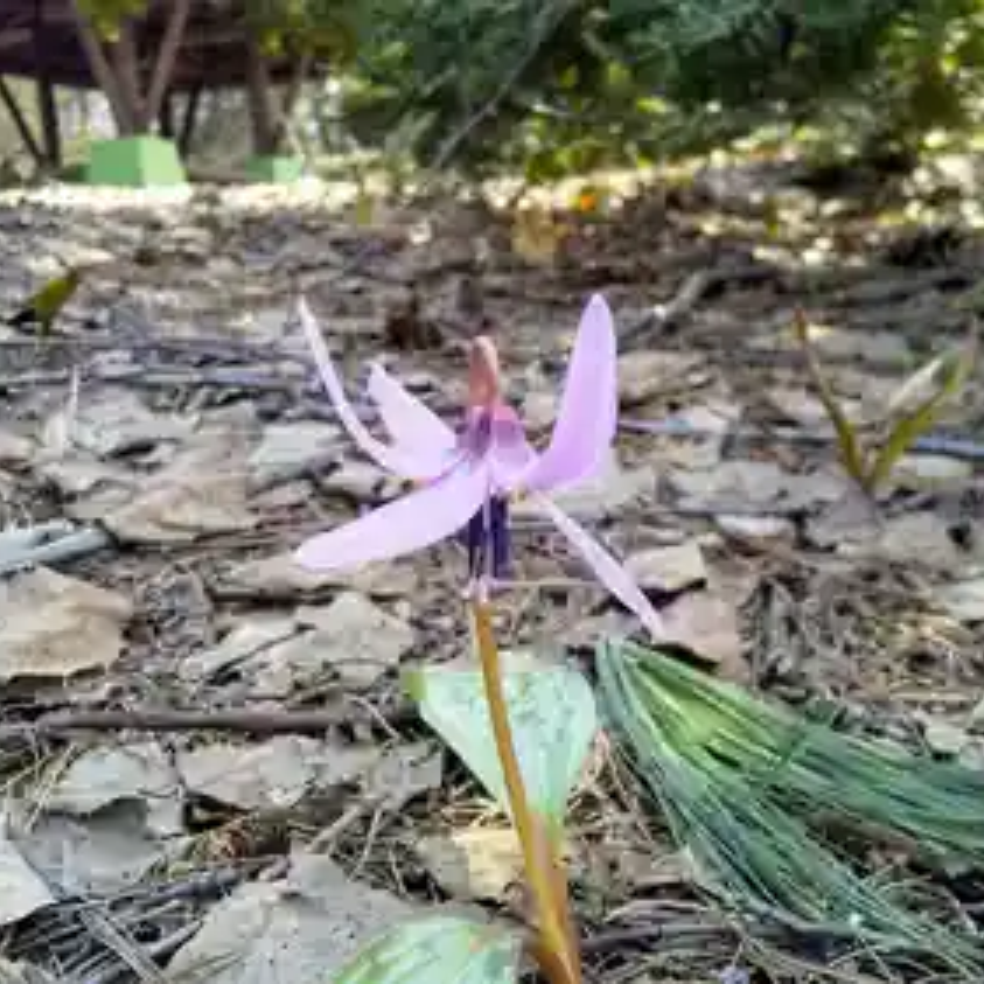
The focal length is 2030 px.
- Which of the fallen branch @ (947, 449) and the pink petal @ (583, 404) is at the greater distance from the camera?
[A] the fallen branch
[B] the pink petal
- A
- How wide do my fingers need to spread to hold the pink petal @ (583, 404)? Give it in cm.
- 0.8 centimetres
- What's the camera's distance to the fallen dry leaf @ (33, 628)?
[A] 48.1 centimetres
[B] 105.1 centimetres
- A
